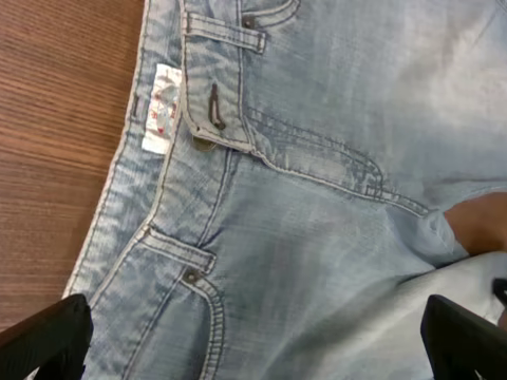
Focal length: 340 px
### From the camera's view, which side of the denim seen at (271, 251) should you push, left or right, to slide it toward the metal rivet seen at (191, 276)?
right

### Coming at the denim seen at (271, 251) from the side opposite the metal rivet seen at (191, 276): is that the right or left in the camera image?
right

